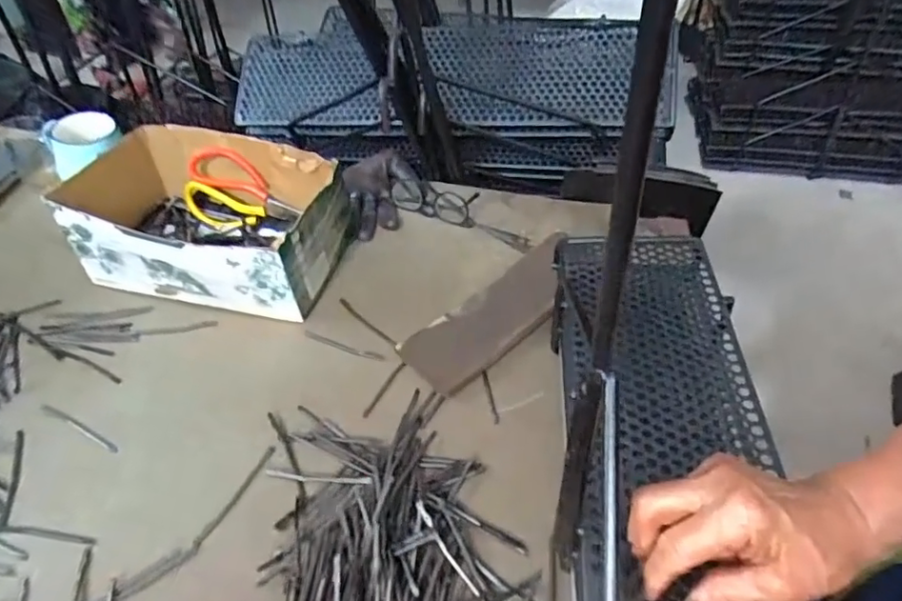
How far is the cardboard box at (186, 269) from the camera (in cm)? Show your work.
Edges: (43, 195), (345, 251)
True size ≈ 37.0 cm
Apparent size = √((345 − 43)² + (251 − 195)²) = 307 px
Focal length ≈ 590 px
Depth = focal length × true size ÷ apparent size = 590 × 37.0 ÷ 307 = 71.1 cm
